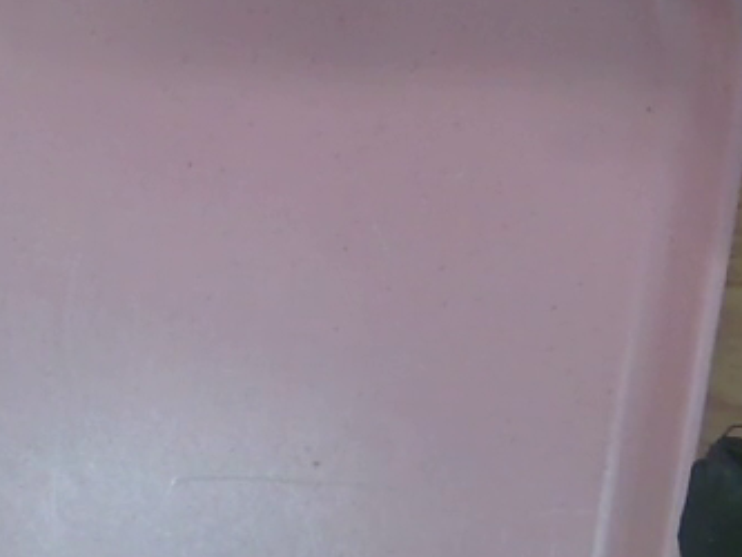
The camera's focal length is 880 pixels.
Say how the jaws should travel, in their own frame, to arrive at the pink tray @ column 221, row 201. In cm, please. left by 0.9, up by 0.3, forward by 5.8
